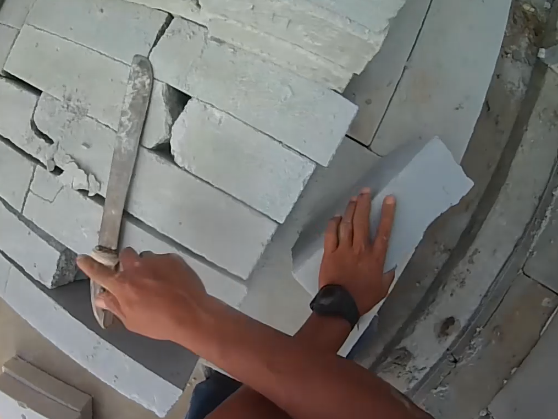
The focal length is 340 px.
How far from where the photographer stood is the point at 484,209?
79.8 centimetres

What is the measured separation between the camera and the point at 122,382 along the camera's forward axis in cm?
51.8

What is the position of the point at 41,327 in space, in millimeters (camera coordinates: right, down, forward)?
(-454, 232, 505)

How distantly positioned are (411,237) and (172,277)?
1.104 ft

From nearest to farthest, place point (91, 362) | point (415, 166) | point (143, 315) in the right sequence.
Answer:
point (143, 315) → point (415, 166) → point (91, 362)

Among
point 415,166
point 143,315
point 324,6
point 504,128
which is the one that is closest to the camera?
point 324,6

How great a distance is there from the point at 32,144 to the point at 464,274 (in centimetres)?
102.7

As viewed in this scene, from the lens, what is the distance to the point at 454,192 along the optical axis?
0.463 m

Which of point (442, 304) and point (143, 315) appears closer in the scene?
point (143, 315)

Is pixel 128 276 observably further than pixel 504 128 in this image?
No

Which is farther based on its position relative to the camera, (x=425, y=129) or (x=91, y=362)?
(x=425, y=129)

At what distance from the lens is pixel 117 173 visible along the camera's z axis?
45.6 cm

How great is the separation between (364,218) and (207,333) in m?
0.265

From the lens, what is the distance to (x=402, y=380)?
86.2 centimetres

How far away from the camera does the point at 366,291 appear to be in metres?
0.436

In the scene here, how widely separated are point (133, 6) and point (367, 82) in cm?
45.8

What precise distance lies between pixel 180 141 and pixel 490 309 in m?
0.857

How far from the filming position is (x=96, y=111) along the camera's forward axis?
0.453 m

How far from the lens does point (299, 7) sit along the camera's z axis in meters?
0.248

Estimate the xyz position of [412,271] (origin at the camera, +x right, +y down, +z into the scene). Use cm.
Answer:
(36.6, 16.7, 86.4)

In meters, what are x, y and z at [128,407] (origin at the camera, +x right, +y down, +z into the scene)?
(-0.521, 0.708, 0.964)

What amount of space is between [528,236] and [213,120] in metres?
0.852

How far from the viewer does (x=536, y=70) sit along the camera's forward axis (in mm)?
765
